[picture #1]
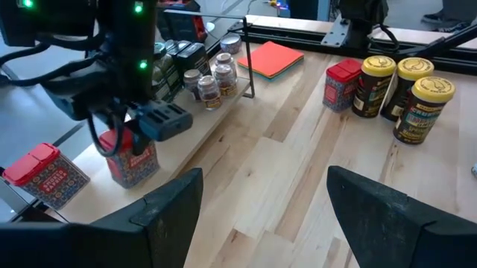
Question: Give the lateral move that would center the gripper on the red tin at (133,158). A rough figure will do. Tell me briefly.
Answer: Roughly 0.17m to the left for the red tin at (133,158).

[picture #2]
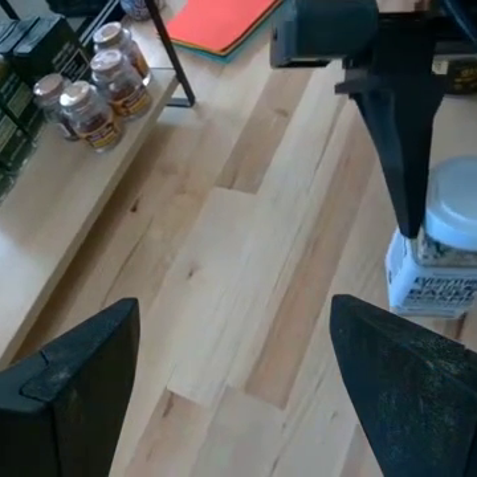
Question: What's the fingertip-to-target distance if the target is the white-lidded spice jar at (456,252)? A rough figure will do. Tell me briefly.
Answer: About 0.14m straight-line.

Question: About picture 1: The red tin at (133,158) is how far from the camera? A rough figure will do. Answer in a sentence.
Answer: I'd estimate 0.35m.

